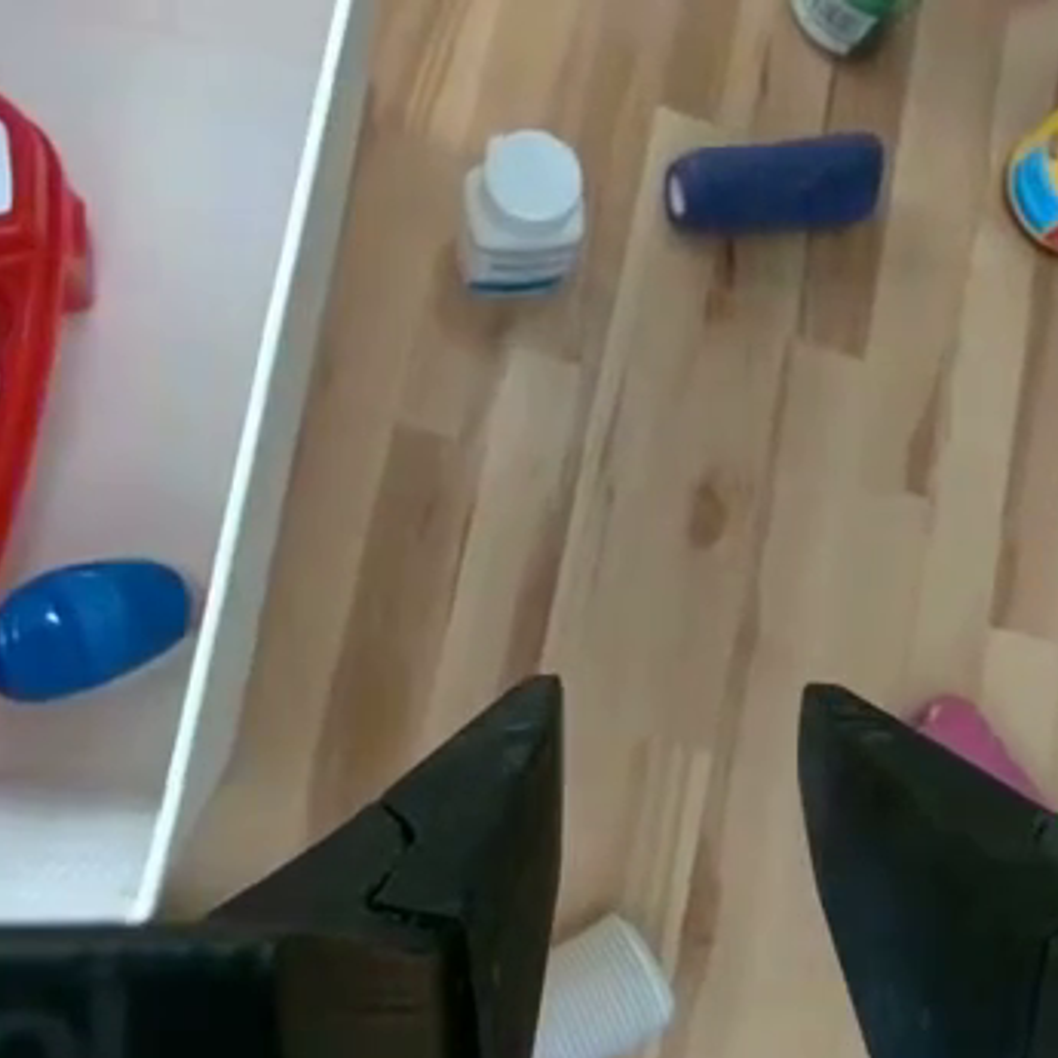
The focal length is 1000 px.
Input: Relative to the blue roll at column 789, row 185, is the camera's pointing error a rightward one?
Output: no
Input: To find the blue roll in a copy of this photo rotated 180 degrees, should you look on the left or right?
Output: left
